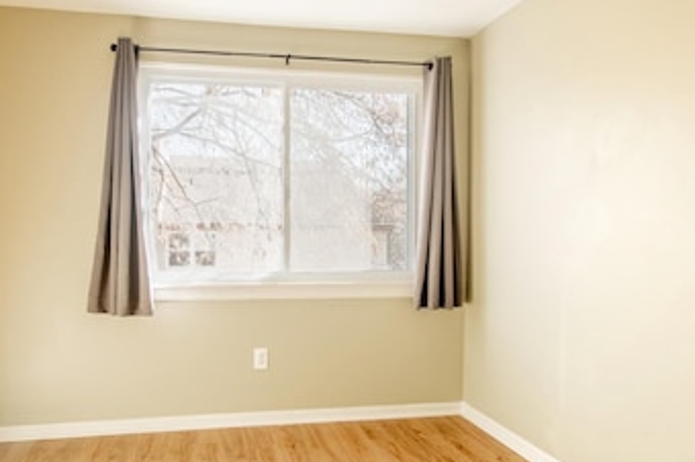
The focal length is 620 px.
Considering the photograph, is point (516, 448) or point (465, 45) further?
point (465, 45)

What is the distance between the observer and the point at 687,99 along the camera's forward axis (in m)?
2.18

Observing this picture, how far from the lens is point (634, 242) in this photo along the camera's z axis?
2.44 meters

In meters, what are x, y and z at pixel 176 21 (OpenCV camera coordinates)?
(-0.96, -1.17, 3.46)

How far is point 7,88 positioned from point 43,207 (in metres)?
0.65

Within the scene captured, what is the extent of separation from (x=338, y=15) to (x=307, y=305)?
165cm

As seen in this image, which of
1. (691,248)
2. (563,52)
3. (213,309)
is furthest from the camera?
(213,309)

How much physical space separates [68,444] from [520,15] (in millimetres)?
3274

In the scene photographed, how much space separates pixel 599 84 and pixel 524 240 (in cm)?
89

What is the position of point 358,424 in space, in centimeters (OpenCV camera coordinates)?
(6, 114, 363)

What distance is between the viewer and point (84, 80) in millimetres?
3332

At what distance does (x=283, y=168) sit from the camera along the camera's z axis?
365 cm

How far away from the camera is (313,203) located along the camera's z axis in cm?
370

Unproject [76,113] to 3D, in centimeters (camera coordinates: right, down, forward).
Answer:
(-147, -63, 332)

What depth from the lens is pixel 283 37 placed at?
3.60m

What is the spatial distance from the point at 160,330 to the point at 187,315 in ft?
0.54

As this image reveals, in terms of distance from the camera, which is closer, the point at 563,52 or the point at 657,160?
the point at 657,160

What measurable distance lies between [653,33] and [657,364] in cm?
122

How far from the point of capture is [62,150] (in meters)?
3.31

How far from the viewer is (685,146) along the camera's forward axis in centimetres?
219

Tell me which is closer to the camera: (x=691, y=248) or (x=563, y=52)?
(x=691, y=248)

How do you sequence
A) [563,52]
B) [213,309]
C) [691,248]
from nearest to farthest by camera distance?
[691,248]
[563,52]
[213,309]

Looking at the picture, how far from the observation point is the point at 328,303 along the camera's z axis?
3673 mm
